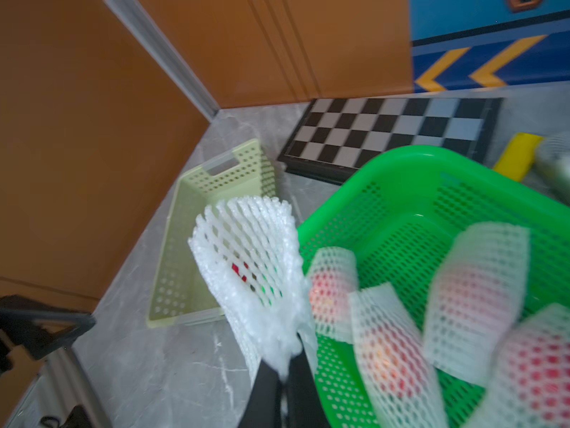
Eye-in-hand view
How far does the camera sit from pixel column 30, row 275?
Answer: 544 mm
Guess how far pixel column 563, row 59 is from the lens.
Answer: 333 mm
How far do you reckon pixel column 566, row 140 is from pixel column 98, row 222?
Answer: 876 mm
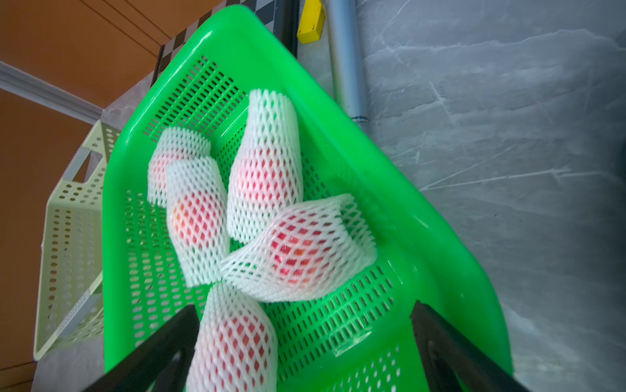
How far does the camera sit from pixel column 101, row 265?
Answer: 420 mm
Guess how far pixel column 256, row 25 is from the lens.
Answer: 193 mm
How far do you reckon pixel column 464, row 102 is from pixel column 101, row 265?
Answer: 612 mm
